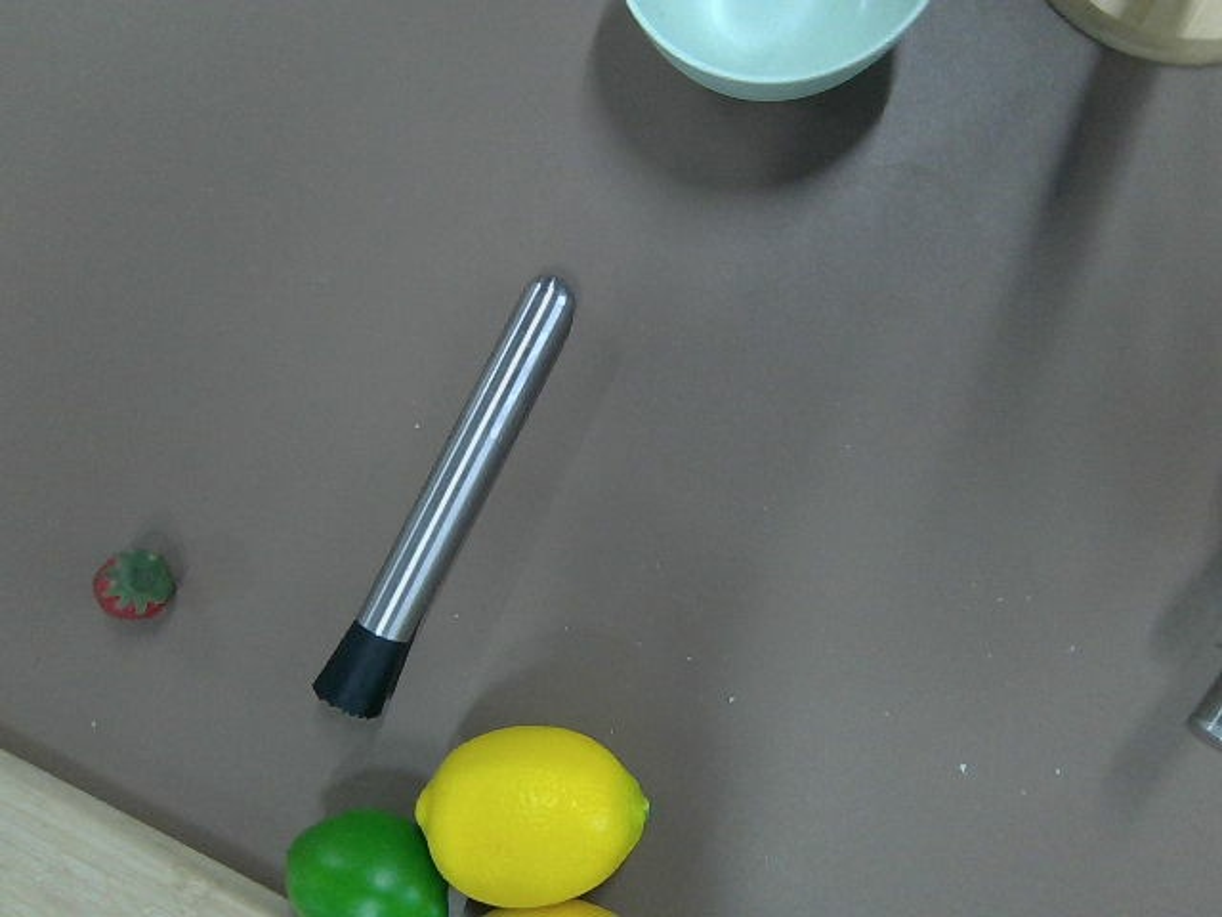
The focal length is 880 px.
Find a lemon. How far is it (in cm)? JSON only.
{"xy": [531, 812], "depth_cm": 33.0}
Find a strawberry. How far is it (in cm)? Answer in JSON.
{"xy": [134, 583], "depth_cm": 39.4}
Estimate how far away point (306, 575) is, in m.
0.407
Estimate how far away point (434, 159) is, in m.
0.415
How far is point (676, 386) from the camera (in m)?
0.391
